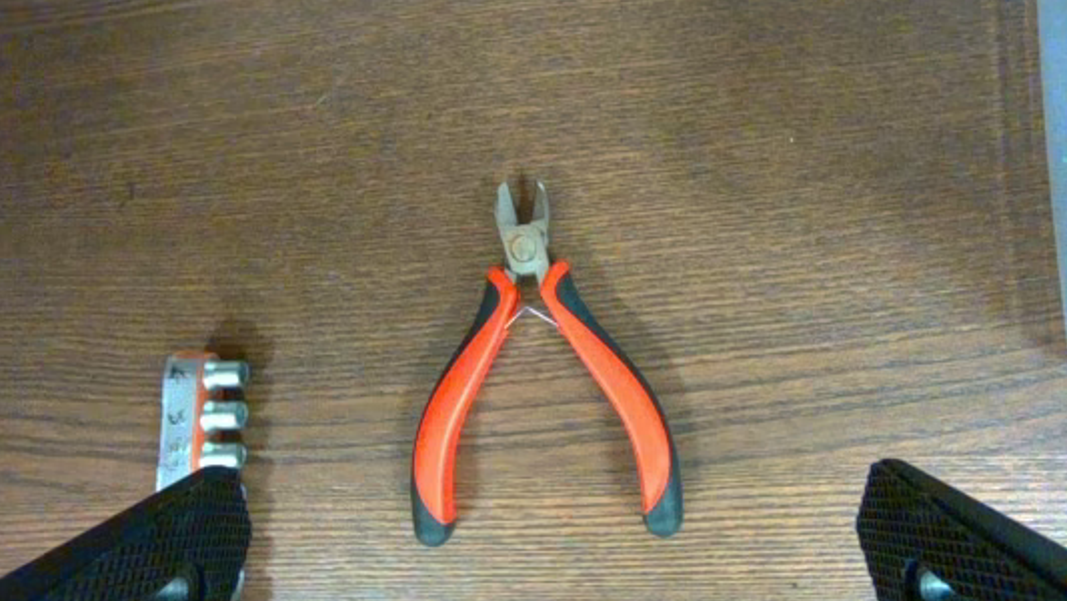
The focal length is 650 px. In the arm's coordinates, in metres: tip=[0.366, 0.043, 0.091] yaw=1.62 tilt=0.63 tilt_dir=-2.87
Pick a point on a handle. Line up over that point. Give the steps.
Handle: pixel (625, 387)
Spot straight below the gripper: (608, 436)
Error right in the image ≈ 0.006 m
Error up in the image ≈ 0.015 m
Image right, in the arm's axes = (cos(yaw), sin(yaw)) = (cos(1.62), sin(1.62)) = (-0.049, 0.999)
Image up, in the arm's axes = (-sin(yaw), cos(yaw)) = (-0.999, -0.049)
Move = error right * image right + error up * image up = 0.006 * (-0.049, 0.999) + 0.015 * (-0.999, -0.049) = (-0.015, 0.005) m
Goal = tip + move = (0.366, 0.043) + (-0.015, 0.005) = (0.351, 0.048) m
Distance to move = sqrt((-0.015)^2 + 0.005^2) = 0.016 m
Already lined up (within 0.02 m)? 0.016 < 0.02, so yes
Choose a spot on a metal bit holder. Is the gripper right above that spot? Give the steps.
Metal bit holder: pixel (203, 383)
Spot straight below the gripper: (608, 436)
Error right in the image ≈ -0.122 m
Error up in the image ≈ 0.014 m
Image right, in the arm's axes = (cos(yaw), sin(yaw)) = (cos(1.62), sin(1.62)) = (-0.049, 0.999)
Image up, in the arm's axes = (-sin(yaw), cos(yaw)) = (-0.999, -0.049)
Move = error right * image right + error up * image up = -0.122 * (-0.049, 0.999) + 0.014 * (-0.999, -0.049) = (-0.008, -0.123) m
Goal = tip + move = (0.366, 0.043) + (-0.008, -0.123) = (0.358, -0.080) m
Distance to move = sqrt((-0.008)^2 + (-0.123)^2) = 0.123 m
Lined up (within 0.02 m)? 0.123 >= 0.02, so no
